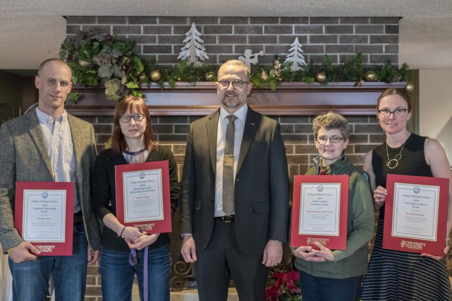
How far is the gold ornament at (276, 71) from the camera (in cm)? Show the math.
Edges: (277, 59), (277, 81)
Real size ≈ 16.9 cm
Apparent size = 81 - 59 = 22 px
Focal length ≈ 430 px
Depth = focal length · real size / apparent size = 430 · 16.9 / 22 = 330.3 cm
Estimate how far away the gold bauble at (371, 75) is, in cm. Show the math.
Edges: (364, 76), (377, 76)
Real size ≈ 10.0 cm
Apparent size = 377 - 364 = 13 px
Depth = focal length · real size / apparent size = 430 · 10.0 / 13 = 330.8 cm
